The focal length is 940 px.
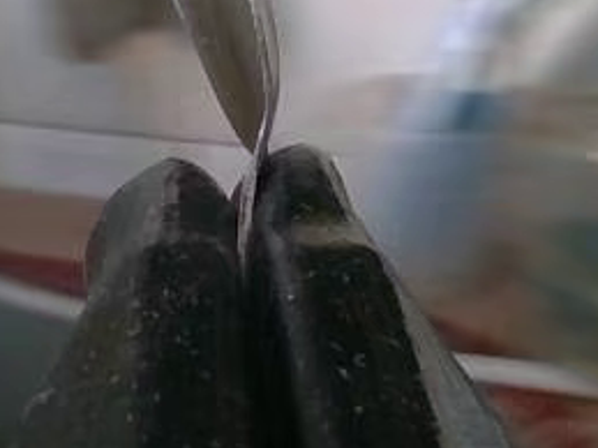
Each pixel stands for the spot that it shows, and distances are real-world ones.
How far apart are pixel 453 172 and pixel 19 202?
0.727 feet

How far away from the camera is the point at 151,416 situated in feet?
0.195

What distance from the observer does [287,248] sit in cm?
7.7

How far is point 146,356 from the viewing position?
0.208ft

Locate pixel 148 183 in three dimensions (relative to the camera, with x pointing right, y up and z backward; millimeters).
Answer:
(-15, 4, -90)

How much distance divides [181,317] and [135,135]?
0.391 m

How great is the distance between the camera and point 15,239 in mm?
430

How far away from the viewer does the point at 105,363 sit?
64 mm

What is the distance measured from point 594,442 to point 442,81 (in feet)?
0.431

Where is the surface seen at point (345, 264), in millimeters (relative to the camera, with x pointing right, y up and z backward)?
(3, -3, -75)

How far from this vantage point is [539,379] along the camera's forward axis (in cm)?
35.0

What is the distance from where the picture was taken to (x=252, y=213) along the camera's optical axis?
89mm

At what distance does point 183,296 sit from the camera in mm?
69

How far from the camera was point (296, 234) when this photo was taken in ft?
0.260

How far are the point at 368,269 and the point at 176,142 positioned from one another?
379 mm

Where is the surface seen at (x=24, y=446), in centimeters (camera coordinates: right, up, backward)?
(-1.9, -1.6, -6.5)
